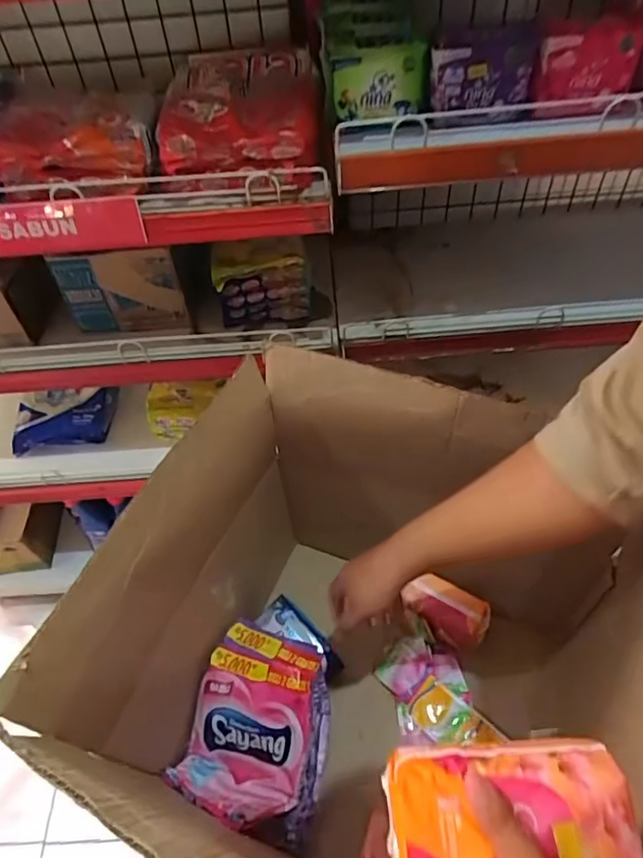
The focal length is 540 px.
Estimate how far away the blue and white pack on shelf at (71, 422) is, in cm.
104.9
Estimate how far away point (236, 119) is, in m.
0.649
